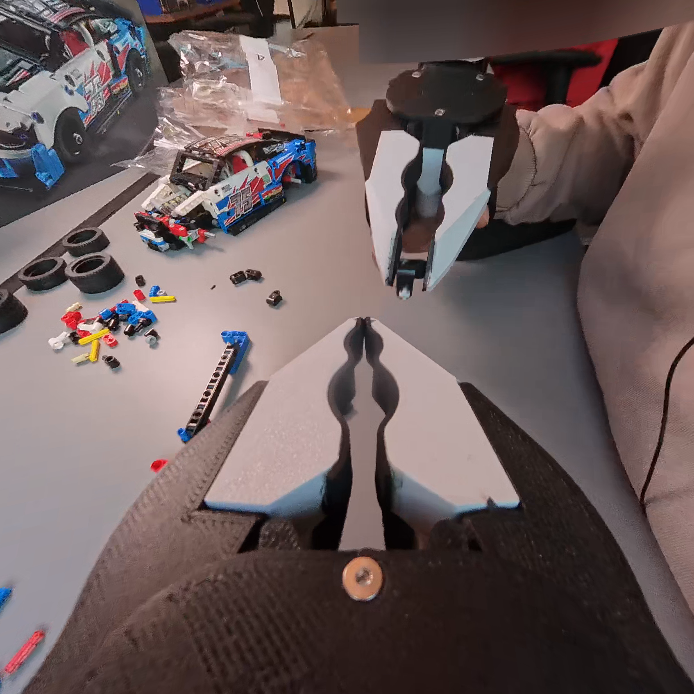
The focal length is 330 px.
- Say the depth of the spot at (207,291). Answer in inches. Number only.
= 13.3
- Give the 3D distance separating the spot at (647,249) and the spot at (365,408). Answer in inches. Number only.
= 8.1
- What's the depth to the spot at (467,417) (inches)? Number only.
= 3.3
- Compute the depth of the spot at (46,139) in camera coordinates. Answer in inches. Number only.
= 19.0
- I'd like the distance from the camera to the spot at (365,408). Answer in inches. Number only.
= 9.2
